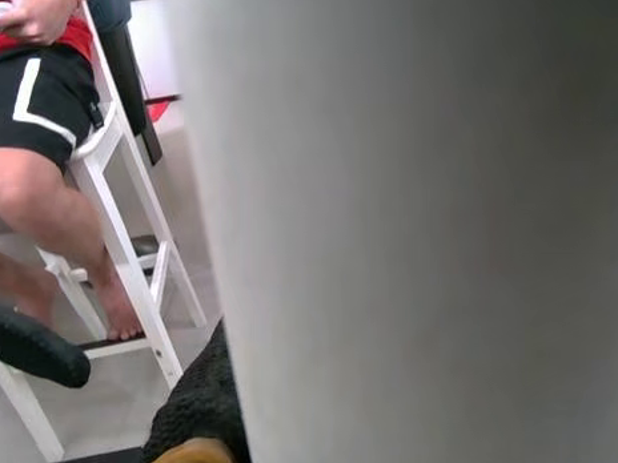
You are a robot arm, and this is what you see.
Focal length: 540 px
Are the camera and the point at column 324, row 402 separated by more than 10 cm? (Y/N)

N

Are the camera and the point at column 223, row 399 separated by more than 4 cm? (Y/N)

Y

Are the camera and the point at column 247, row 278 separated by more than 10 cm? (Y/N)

N

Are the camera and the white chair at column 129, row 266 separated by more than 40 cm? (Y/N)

Y

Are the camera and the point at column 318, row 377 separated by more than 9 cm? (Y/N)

N

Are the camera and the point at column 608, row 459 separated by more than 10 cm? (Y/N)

N

